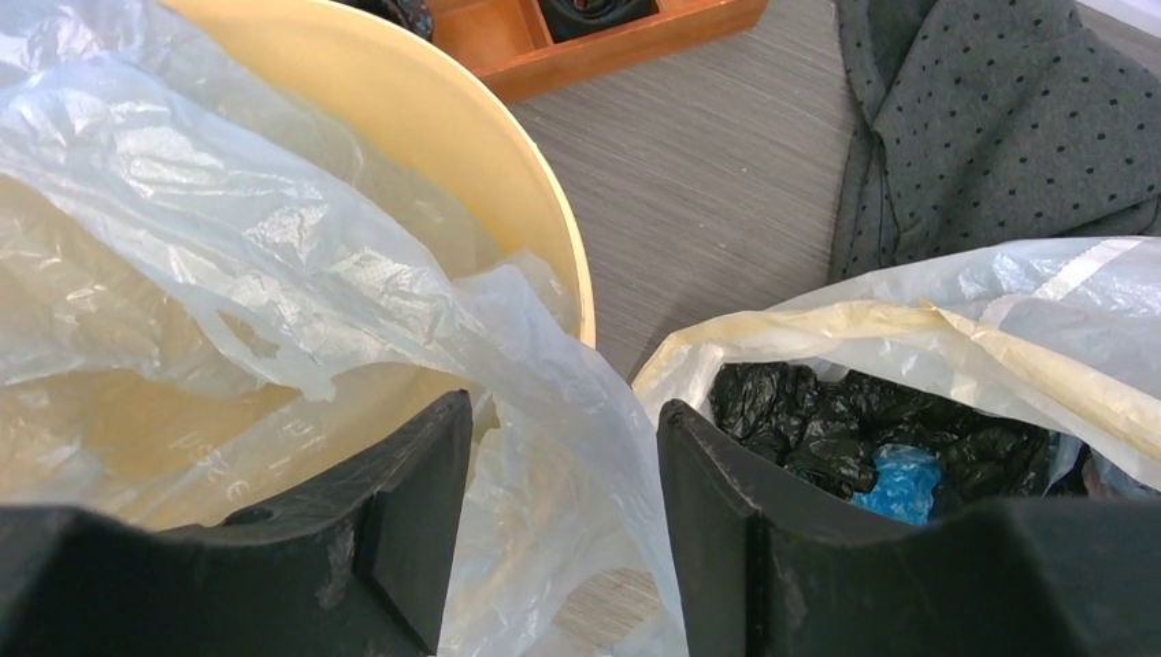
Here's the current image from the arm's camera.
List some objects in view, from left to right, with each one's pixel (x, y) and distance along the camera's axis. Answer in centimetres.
1. yellow plastic bin: [178, 457]; 23.2 cm
2. orange wooden tray: [508, 44]; 46.2 cm
3. black plastic bag: [826, 434]; 38.0 cm
4. blue plastic bag: [908, 475]; 37.4 cm
5. dark grey dotted cloth: [983, 122]; 42.8 cm

